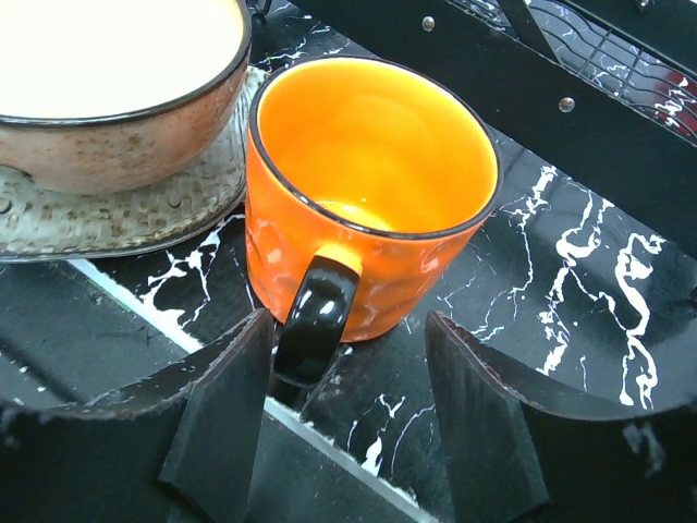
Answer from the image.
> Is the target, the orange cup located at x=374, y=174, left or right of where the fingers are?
right
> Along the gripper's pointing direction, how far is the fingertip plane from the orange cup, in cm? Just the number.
8.3
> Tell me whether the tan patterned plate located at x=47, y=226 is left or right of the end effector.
left
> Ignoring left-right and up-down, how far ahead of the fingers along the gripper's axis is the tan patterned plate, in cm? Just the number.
4.6
